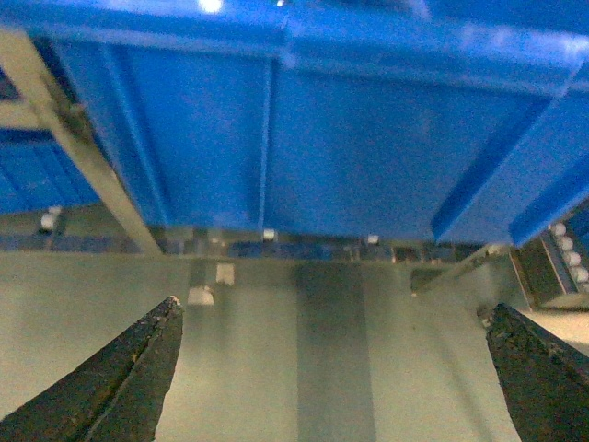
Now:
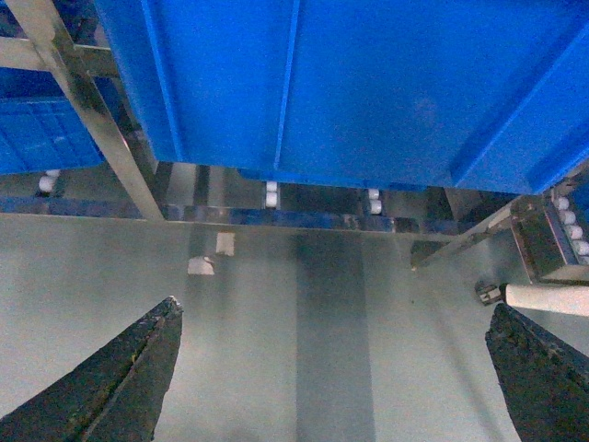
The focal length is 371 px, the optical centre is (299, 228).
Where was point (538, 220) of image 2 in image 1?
[535, 247]
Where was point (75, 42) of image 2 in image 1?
[71, 105]
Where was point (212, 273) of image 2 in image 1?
[212, 301]
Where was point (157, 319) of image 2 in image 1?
on the gripper
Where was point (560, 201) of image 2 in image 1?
[558, 227]
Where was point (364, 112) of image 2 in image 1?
[343, 181]
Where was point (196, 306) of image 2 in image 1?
[197, 336]
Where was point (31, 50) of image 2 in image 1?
[31, 112]
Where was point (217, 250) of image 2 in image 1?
[217, 279]
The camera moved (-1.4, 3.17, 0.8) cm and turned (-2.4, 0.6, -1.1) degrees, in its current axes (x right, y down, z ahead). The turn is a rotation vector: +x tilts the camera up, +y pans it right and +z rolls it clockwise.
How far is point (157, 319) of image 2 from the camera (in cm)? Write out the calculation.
In image 1: it moves with the camera, so can't triangulate
Estimated depth ≈ 8.6 cm
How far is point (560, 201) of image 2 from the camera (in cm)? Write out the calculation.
In image 1: (558, 227)
Lens distortion: small
Without the rotation = (558, 227) rotated by (2.4, -0.6, 1.1) degrees = (553, 216)
Parallax in y = 216 - 201 = 15 px
Pixels from centre = 216 - 228 = -12 px
Depth = (focal length · move down - pixels from centre · move ahead) / parallax = (371 · 3.17 - (-12) · 0.8) / 15 = (1176.07 - (-9.6)) / 15 = 1185.67 / 15 = 79.0 cm
